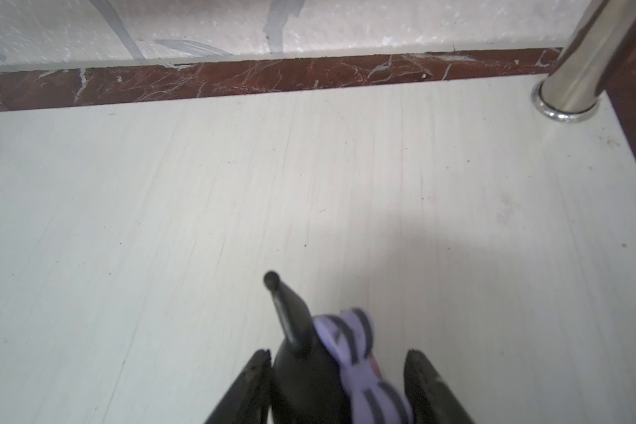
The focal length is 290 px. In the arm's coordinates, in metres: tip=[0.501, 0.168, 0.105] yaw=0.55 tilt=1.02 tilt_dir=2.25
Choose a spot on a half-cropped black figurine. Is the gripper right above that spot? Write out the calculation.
Half-cropped black figurine: pixel (337, 409)
Going straight down, the gripper lands at: (337, 363)
Offset right in the image ≈ 0.005 m
Offset up in the image ≈ -0.010 m
Image right, in the arm's axes = (cos(yaw), sin(yaw)) = (cos(0.55), sin(0.55)) = (0.853, 0.523)
Image up, in the arm's axes = (-sin(yaw), cos(yaw)) = (-0.523, 0.853)
Move = offset right × image right + offset up × image up = 0.005 × (0.853, 0.523) + (-0.010) × (-0.523, 0.853) = (0.009, -0.006) m
Goal = tip + move = (0.501, 0.168) + (0.009, -0.006) = (0.510, 0.162) m
Distance to move = √(0.009² + (-0.006)²) = 0.011 m
Lined up (within 0.02 m)? 0.011 < 0.02, so yes
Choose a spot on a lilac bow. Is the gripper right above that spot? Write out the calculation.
Lilac bow: pixel (380, 407)
Going straight down, the gripper lands at: (337, 363)
Offset right in the image ≈ 0.015 m
Offset up in the image ≈ -0.010 m
Image right, in the arm's axes = (cos(yaw), sin(yaw)) = (cos(0.55), sin(0.55)) = (0.853, 0.523)
Image up, in the arm's axes = (-sin(yaw), cos(yaw)) = (-0.523, 0.853)
Move = offset right × image right + offset up × image up = 0.015 × (0.853, 0.523) + (-0.010) × (-0.523, 0.853) = (0.018, -0.001) m
Goal = tip + move = (0.501, 0.168) + (0.018, -0.001) = (0.519, 0.167) m
Distance to move = √(0.018² + (-0.001)²) = 0.018 m
Lined up (within 0.02 m)? 0.018 < 0.02, so yes
